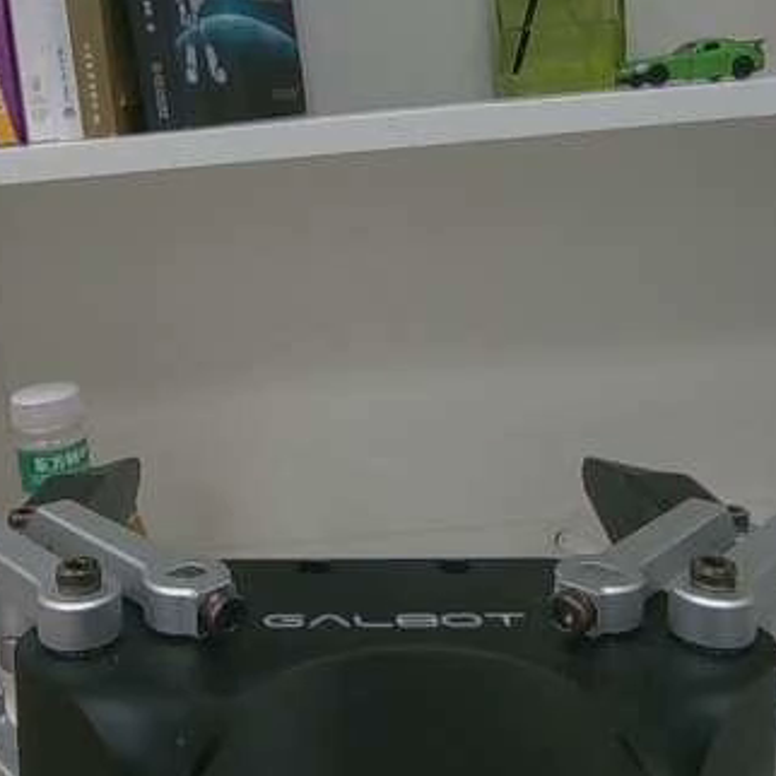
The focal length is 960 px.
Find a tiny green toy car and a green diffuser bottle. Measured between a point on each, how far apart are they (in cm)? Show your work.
Tiny green toy car: pixel (688, 59), depth ≈ 48.2 cm
Green diffuser bottle: pixel (560, 6), depth ≈ 66.2 cm
Offset across the image ≈ 7.7 cm
Depth offset = 66.2 - 48.2 = 18.0 cm
Distance = √(offset across the image² + depth offset²) = √(7.7² + 18.0²) = 19.6 cm
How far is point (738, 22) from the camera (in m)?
0.644
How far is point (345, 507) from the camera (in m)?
0.765
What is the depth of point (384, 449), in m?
0.756
